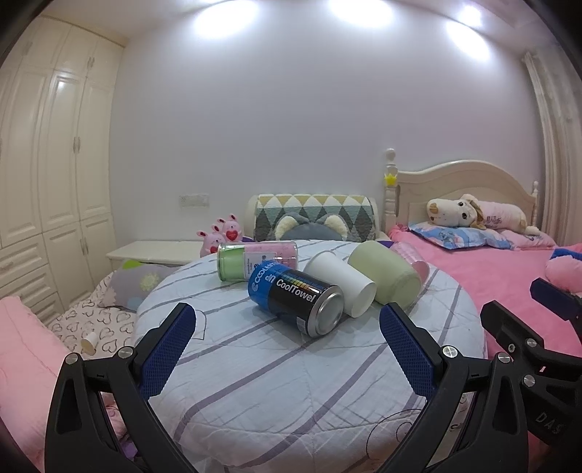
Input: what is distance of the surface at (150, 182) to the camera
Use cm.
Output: approx. 146.2 cm
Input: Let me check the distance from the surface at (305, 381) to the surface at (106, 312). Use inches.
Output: approx. 48.1 in
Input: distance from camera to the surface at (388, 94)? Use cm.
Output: approx. 109.8 cm
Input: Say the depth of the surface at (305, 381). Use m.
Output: approx. 0.169 m
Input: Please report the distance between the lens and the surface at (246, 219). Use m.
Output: approx. 1.254 m
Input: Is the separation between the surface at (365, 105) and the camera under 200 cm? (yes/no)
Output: yes
